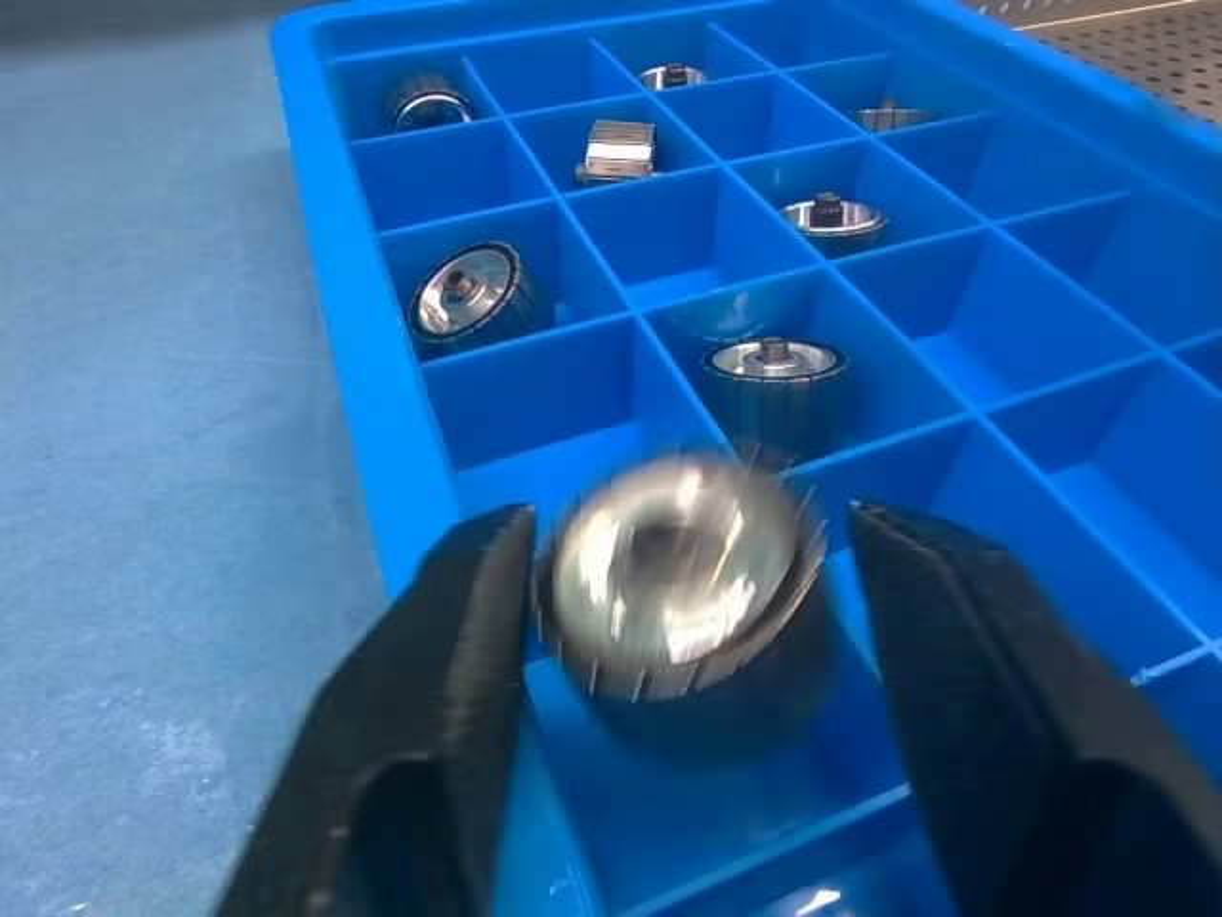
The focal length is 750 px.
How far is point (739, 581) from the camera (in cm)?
9.1
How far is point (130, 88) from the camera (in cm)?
38.0
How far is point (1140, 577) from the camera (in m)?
0.12
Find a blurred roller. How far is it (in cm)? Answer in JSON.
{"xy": [676, 572], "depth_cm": 9.5}
